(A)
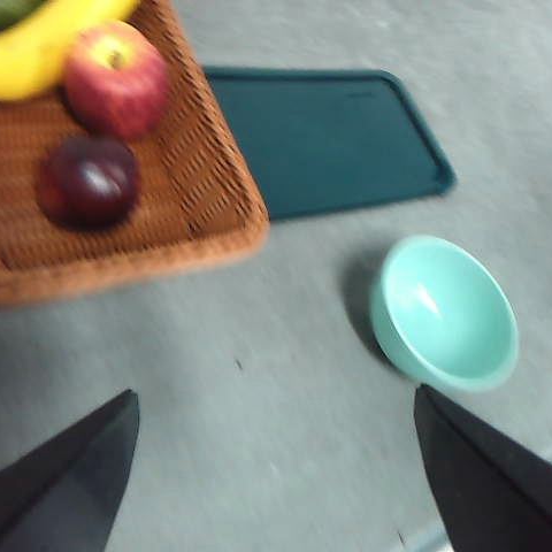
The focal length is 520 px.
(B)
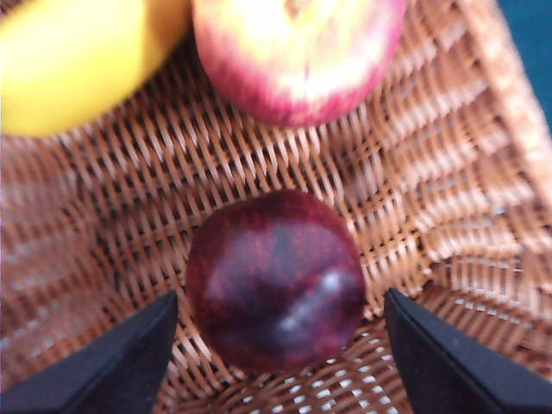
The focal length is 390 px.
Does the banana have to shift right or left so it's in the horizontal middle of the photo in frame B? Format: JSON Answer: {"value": "right"}
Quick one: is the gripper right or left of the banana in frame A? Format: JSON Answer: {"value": "right"}
